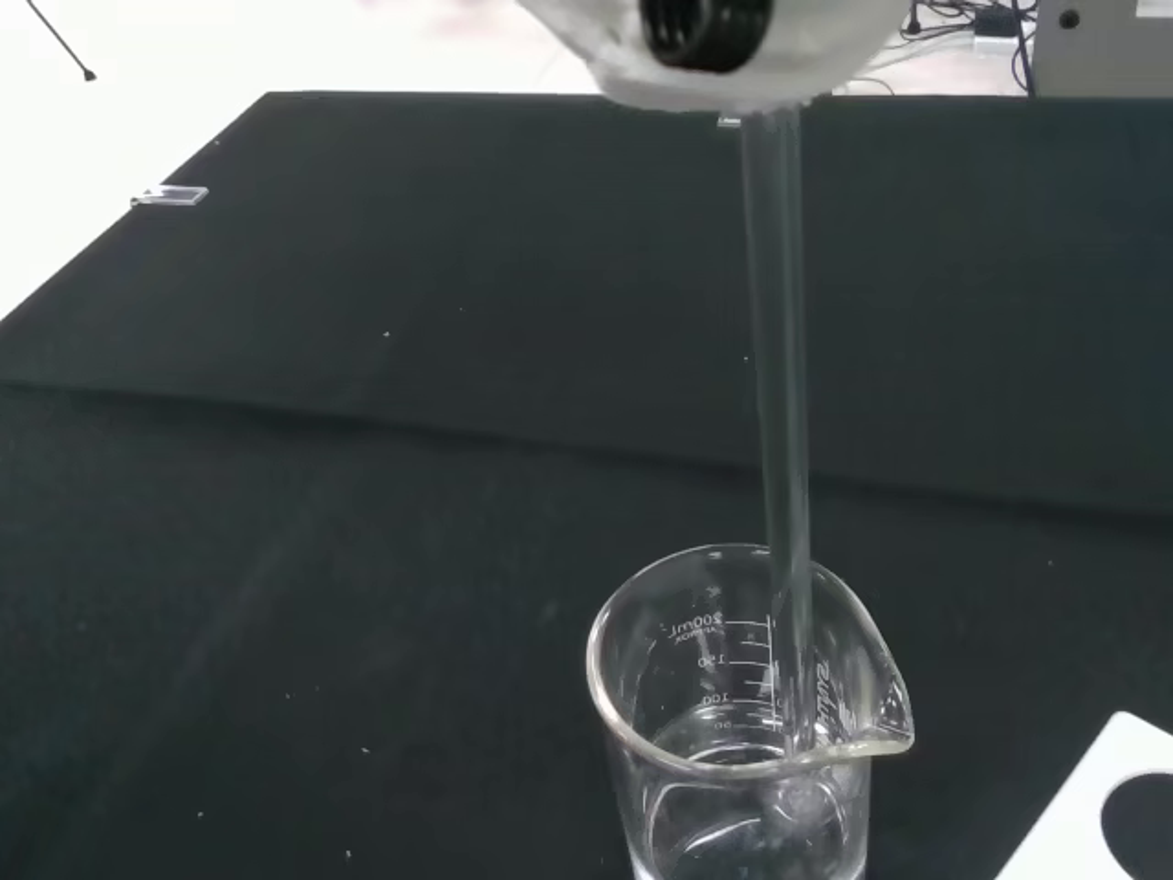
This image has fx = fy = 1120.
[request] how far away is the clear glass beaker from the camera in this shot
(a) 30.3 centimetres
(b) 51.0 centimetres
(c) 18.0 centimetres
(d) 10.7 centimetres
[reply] (a) 30.3 centimetres
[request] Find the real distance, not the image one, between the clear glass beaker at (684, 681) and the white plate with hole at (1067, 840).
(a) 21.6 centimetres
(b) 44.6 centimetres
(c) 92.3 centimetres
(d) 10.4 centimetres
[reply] (d) 10.4 centimetres
